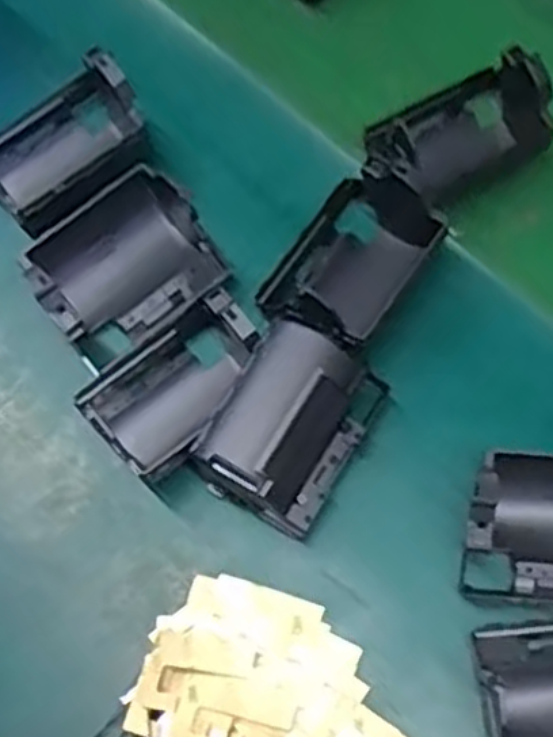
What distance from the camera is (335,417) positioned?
34.7cm

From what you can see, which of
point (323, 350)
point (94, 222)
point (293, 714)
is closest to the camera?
point (293, 714)

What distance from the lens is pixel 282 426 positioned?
333mm

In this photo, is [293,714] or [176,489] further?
[176,489]

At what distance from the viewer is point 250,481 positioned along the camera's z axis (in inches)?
12.91

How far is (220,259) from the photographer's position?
398 millimetres

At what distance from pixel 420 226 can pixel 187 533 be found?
6.29 inches

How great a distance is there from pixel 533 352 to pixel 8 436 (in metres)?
0.215

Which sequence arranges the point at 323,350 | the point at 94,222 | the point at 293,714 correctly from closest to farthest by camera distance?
the point at 293,714 → the point at 323,350 → the point at 94,222

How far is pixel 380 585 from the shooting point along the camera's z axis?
34.7 cm

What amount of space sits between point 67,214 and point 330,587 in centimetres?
18.3

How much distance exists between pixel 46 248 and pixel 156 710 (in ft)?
0.615

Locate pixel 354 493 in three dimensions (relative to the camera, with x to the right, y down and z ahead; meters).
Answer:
(0.031, 0.050, 0.364)

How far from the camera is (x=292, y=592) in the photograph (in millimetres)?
346

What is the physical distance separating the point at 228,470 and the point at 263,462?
0.013m

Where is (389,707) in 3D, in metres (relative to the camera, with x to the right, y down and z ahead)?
(0.042, 0.126, 0.324)

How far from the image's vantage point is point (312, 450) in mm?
341

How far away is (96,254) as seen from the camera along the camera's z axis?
0.397 meters

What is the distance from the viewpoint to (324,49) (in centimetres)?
46.0

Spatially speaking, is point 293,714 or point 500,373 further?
point 500,373

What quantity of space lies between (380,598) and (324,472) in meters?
0.053

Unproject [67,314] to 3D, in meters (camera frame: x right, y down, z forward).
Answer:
(-0.079, -0.018, 0.369)
